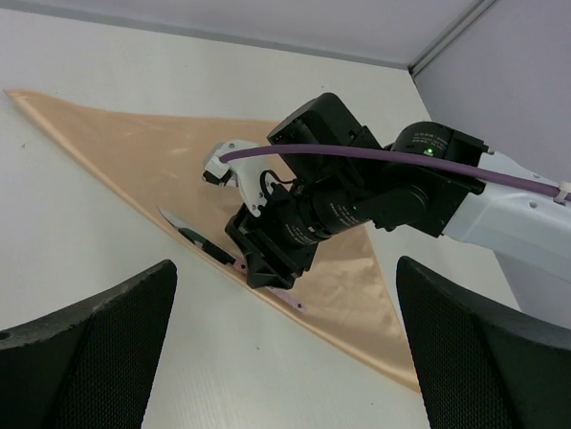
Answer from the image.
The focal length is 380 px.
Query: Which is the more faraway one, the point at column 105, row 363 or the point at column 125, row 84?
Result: The point at column 125, row 84
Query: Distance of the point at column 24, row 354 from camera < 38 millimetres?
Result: No
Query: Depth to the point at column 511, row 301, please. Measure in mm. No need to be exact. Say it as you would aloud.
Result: Seven hundred twenty-three millimetres
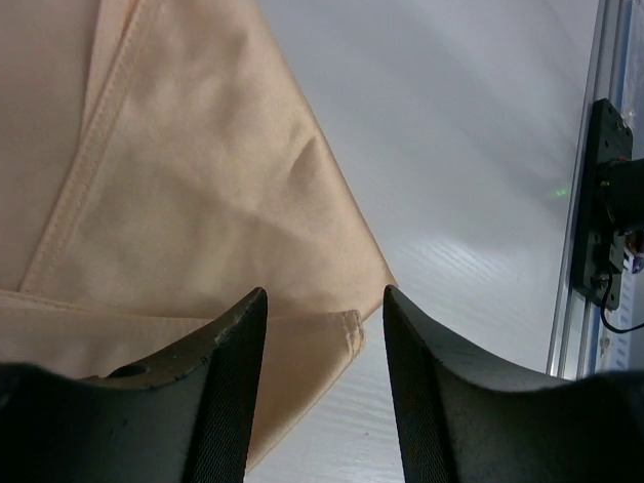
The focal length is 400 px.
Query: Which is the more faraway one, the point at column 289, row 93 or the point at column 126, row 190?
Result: The point at column 289, row 93
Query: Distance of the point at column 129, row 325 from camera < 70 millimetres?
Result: No
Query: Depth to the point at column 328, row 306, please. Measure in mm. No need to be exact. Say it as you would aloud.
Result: One hundred ninety-nine millimetres
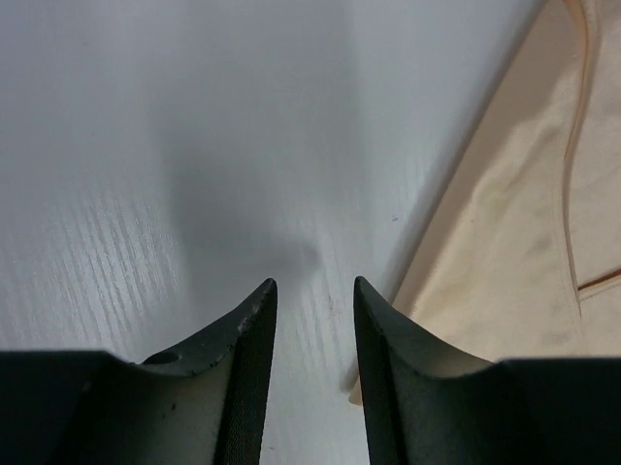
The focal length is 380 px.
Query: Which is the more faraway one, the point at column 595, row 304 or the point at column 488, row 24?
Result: The point at column 595, row 304
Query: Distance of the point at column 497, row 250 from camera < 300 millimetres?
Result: Yes
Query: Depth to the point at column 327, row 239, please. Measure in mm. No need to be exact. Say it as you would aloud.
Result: One hundred sixty-seven millimetres
